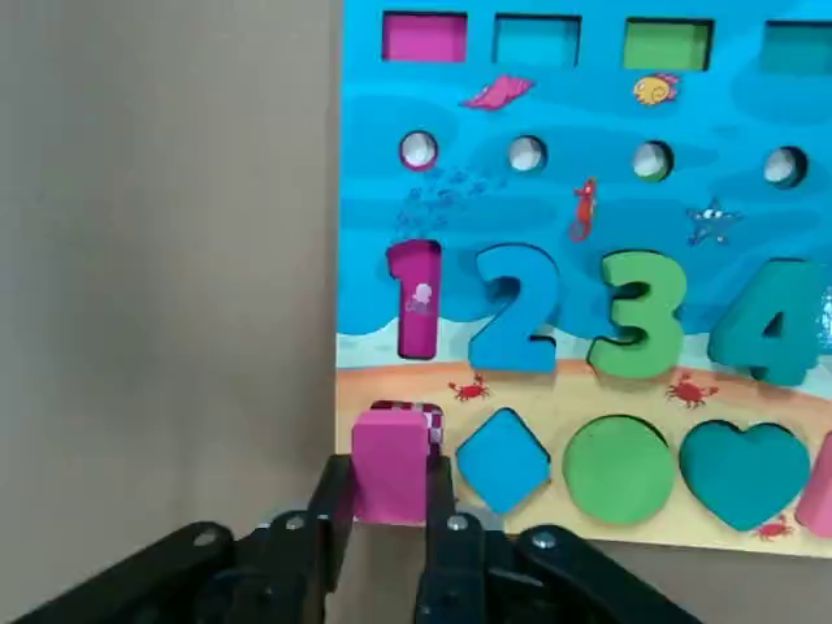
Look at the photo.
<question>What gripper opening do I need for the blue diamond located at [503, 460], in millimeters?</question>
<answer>27 millimeters.</answer>
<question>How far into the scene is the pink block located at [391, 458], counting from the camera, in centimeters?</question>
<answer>15 centimeters.</answer>
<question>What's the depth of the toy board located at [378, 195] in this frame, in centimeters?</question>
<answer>16 centimeters.</answer>
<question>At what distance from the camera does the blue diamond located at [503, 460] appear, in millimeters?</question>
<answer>166 millimeters.</answer>
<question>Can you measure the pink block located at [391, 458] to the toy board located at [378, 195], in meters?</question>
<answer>0.08 meters.</answer>
